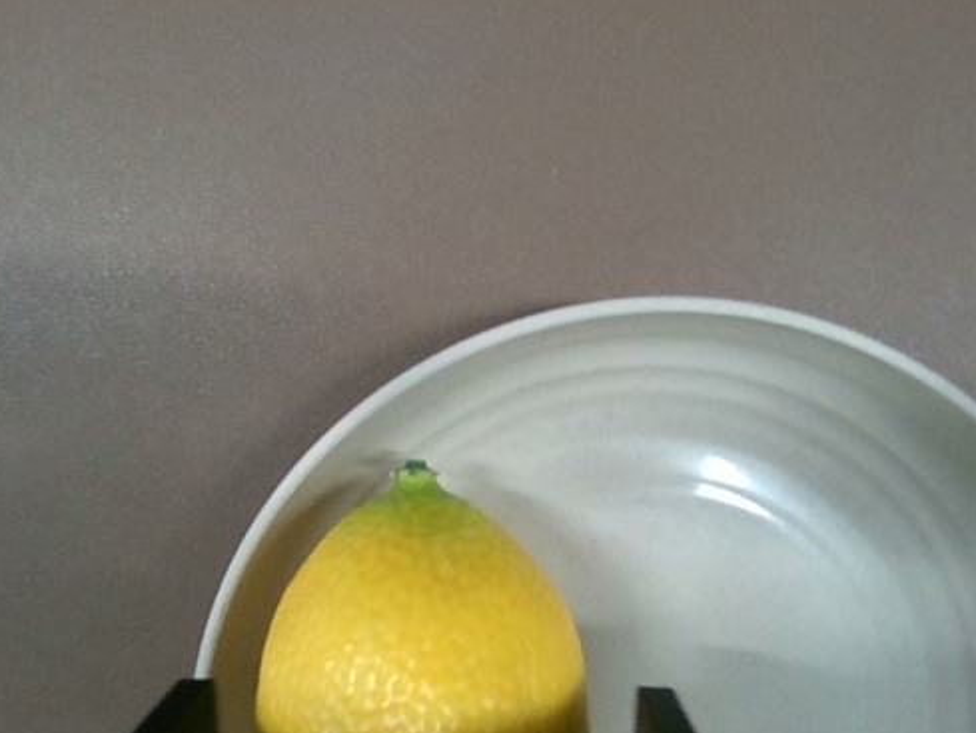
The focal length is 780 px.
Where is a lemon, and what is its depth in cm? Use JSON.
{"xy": [420, 668], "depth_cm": 12.2}
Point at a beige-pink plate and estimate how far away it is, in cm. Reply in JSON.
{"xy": [789, 608], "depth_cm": 17.3}
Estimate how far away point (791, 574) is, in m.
0.172
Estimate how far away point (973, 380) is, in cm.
17.3
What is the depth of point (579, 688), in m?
0.138
